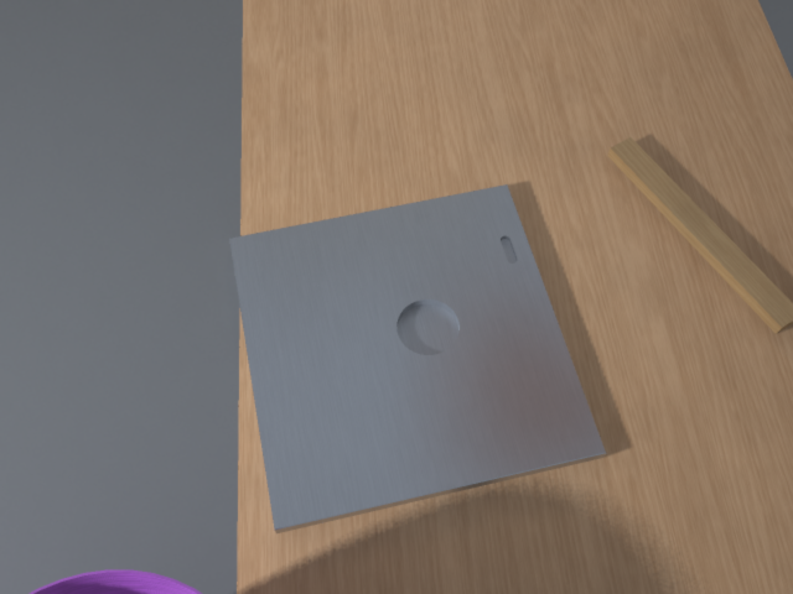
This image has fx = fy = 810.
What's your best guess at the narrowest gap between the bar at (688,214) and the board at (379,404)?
roughly 7.7 cm
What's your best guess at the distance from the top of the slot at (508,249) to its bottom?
roughly 0.3 cm
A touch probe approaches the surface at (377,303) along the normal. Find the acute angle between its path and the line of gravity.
roughly 0 deg
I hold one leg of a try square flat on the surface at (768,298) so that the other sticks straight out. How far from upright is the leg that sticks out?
roughly 0 deg
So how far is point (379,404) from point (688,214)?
roughly 23.3 cm
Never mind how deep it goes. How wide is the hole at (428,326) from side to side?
roughly 3.7 cm
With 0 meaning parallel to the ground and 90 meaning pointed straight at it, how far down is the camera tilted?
roughly 61 deg
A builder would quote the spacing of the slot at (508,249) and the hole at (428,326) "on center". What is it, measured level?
roughly 7.4 cm
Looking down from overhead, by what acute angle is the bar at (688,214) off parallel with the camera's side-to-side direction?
roughly 58 deg
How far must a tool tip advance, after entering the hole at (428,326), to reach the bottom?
roughly 0.6 cm
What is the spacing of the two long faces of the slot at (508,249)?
roughly 0.6 cm
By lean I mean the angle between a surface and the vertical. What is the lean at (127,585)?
roughly 7 deg
